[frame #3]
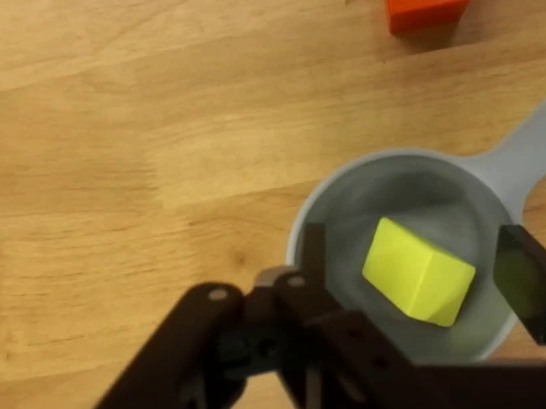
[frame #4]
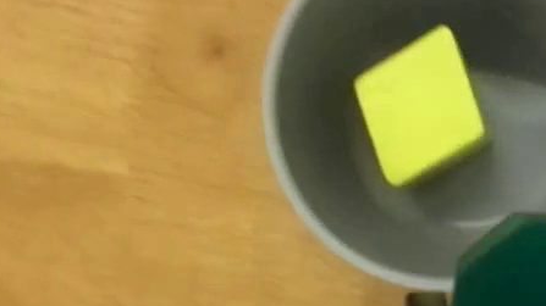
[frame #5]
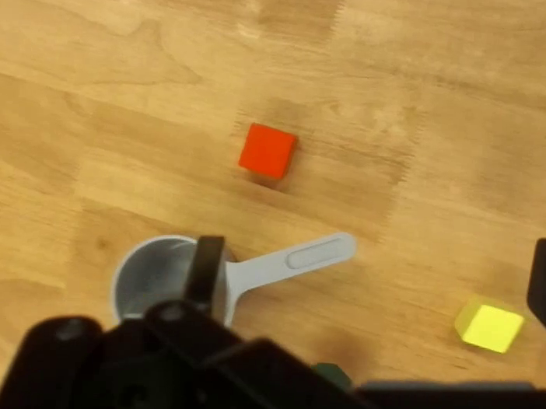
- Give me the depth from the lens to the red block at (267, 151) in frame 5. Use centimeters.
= 40.1
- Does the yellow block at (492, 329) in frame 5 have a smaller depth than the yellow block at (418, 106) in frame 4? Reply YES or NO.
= NO.
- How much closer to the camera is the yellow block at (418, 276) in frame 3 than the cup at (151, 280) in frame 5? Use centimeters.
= 26.1
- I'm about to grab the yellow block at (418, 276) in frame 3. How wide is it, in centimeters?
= 2.8
